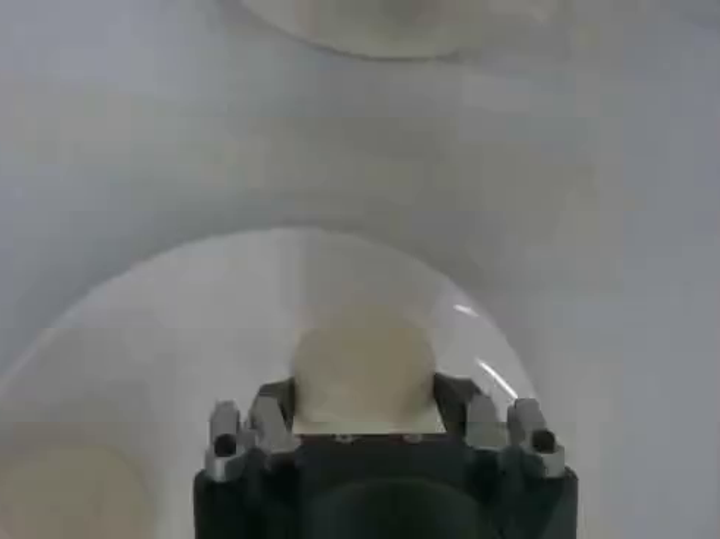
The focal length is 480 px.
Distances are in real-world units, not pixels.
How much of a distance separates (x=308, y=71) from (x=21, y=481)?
248mm

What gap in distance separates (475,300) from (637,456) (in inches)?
6.38

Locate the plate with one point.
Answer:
[166,352]

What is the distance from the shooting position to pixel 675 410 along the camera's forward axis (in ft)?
1.100

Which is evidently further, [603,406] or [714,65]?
[714,65]

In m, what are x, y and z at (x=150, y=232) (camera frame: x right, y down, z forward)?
(-0.106, -0.019, 0.239)

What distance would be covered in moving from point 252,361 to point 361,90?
0.164 metres

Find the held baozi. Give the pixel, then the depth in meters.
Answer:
[364,363], 0.193 meters

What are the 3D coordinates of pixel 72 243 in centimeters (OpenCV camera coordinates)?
(-14.0, -1.3, 22.7)

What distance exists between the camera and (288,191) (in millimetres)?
261

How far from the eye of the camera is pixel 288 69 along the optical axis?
265 millimetres

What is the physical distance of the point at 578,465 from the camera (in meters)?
0.310

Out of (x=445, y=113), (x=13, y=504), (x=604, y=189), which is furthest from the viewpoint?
(x=604, y=189)

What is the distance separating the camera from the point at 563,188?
31.6 cm

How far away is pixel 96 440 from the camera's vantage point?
0.219m

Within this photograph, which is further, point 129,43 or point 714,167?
point 714,167

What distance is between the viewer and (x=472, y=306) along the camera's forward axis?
264mm

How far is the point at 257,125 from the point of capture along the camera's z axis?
0.258 metres

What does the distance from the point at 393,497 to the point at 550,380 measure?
0.230 m
